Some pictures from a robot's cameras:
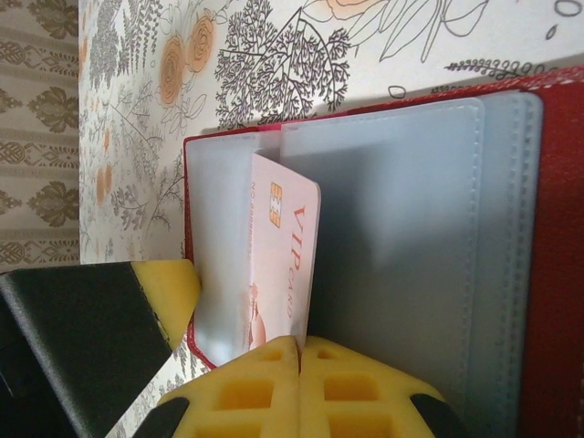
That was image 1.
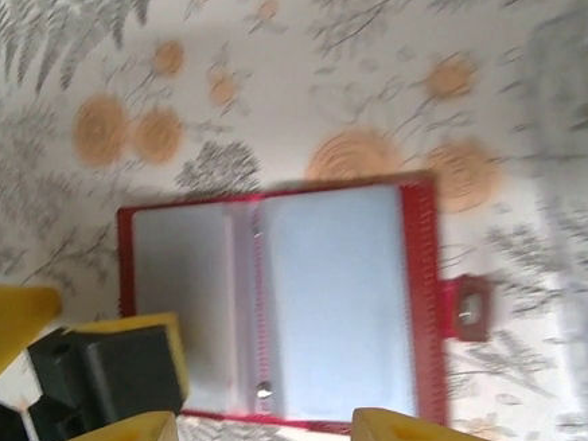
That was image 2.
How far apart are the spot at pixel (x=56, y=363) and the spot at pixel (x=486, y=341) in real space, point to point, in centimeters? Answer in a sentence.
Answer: They're about 15 centimeters apart.
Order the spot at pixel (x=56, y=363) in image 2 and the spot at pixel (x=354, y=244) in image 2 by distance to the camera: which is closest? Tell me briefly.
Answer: Going with the spot at pixel (x=56, y=363) in image 2.
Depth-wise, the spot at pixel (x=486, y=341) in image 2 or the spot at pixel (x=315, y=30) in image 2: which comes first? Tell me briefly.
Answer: Closer: the spot at pixel (x=486, y=341) in image 2
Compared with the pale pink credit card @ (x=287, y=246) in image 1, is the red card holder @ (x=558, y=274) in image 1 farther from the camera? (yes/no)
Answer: no
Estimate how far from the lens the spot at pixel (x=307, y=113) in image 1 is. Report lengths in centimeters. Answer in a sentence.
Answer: The spot at pixel (x=307, y=113) in image 1 sits about 11 centimeters away.
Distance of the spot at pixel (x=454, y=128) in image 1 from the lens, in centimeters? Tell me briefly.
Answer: Close to 7 centimeters.
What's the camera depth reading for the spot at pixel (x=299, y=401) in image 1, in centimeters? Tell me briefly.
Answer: Estimated at 6 centimeters.
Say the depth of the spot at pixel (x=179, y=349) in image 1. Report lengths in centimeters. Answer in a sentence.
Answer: It's about 20 centimeters away.
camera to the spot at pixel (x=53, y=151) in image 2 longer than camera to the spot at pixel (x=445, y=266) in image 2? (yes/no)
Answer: yes
